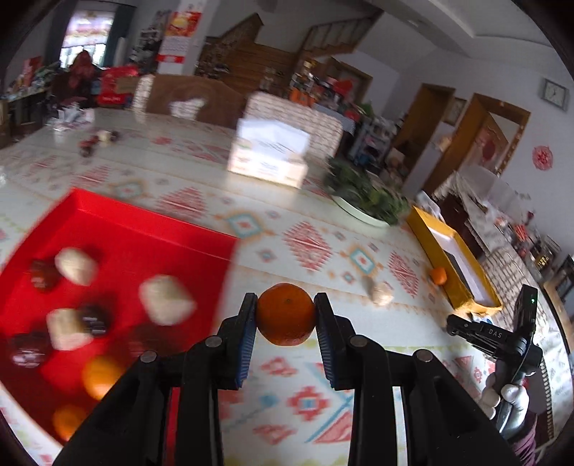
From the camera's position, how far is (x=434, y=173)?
2.309 m

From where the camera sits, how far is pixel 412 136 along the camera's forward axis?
2.990 meters

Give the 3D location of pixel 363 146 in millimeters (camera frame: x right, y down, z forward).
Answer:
(1410, -1737, 3602)

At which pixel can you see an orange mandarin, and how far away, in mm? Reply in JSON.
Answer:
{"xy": [286, 314], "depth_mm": 108}

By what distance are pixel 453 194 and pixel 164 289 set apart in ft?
6.627

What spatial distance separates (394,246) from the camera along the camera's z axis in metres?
0.405

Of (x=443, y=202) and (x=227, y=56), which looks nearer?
(x=443, y=202)

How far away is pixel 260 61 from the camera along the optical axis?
2.937 meters

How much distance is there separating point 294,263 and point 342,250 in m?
0.095

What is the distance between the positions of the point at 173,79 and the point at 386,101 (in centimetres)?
478.4

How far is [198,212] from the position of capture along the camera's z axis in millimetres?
280

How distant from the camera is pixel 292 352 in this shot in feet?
0.608

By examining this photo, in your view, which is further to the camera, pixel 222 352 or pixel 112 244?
pixel 112 244

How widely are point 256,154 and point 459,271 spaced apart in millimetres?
538

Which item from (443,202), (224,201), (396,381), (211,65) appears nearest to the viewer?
(396,381)

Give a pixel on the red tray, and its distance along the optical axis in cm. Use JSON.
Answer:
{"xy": [150, 229], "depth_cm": 21.0}

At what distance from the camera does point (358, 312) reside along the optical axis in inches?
9.80

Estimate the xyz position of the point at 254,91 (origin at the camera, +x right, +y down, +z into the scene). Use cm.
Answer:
(-50.7, -241.4, 292.0)

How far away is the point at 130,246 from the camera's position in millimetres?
195
